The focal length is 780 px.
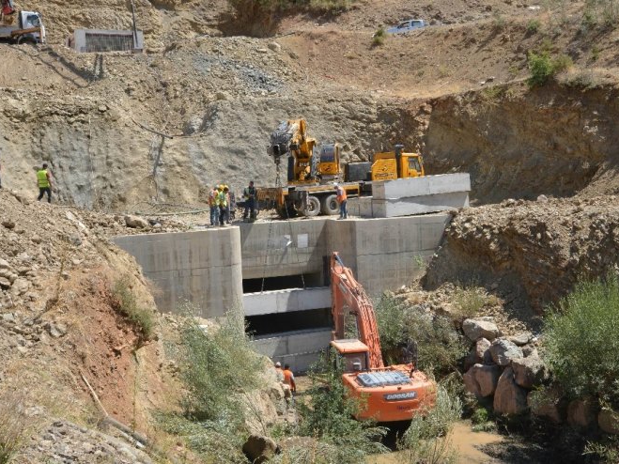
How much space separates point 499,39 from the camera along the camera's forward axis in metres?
37.8

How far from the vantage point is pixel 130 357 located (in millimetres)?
13364

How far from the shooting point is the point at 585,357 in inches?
620

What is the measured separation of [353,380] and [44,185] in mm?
12075

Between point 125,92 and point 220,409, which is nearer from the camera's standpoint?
point 220,409

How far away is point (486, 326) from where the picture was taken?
2036 centimetres

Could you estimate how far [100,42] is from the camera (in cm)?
3929

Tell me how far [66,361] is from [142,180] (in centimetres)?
1993

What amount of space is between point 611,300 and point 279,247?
11.4 metres

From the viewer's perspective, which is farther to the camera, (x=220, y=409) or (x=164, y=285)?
(x=164, y=285)

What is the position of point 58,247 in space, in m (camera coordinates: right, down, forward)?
(-4.64, 0.29, 14.48)

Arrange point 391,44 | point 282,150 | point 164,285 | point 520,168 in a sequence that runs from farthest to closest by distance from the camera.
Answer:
1. point 391,44
2. point 520,168
3. point 282,150
4. point 164,285

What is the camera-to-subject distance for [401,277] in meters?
24.5

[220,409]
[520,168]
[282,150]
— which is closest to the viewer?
[220,409]

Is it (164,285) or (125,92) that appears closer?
(164,285)

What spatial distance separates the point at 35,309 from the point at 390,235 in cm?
1407

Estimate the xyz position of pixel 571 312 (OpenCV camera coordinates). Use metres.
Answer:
(5.47, 1.68, 16.28)

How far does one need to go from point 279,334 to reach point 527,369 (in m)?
8.47

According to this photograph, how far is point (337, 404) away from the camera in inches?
601

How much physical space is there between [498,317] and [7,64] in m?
23.9

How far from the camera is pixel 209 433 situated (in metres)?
11.8

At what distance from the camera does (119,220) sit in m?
21.6

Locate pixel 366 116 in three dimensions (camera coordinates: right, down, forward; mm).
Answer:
(2546, -5153, 34671)
